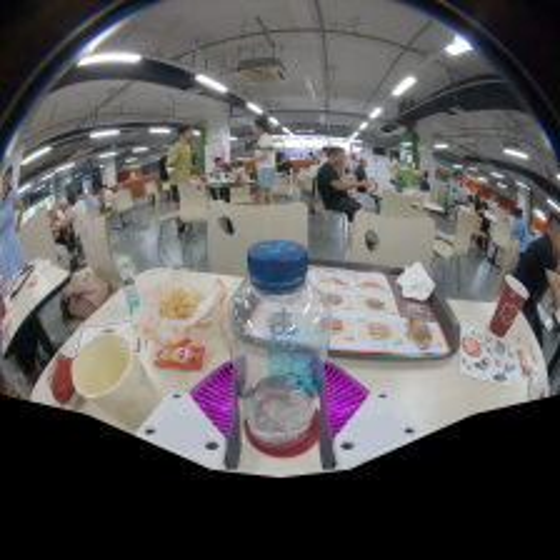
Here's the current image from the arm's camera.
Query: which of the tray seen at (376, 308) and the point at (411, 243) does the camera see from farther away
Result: The point at (411, 243).
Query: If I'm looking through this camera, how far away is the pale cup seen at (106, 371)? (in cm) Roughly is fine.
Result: Approx. 18 centimetres.
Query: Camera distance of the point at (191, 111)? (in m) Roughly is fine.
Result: Approx. 4.53 metres.
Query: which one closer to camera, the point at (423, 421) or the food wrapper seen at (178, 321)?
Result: The point at (423, 421).
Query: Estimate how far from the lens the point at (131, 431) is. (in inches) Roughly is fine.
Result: Approx. 6 inches.
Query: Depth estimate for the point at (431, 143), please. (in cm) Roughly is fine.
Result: Approx. 436 centimetres.
